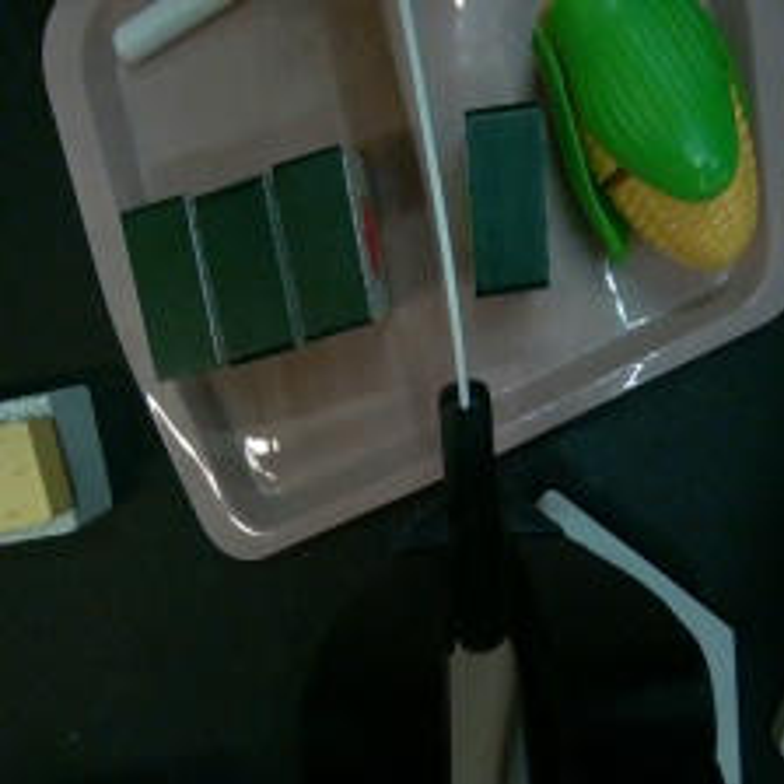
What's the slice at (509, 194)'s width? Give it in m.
0.020 metres
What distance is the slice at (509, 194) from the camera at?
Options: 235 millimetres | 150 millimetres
150 millimetres
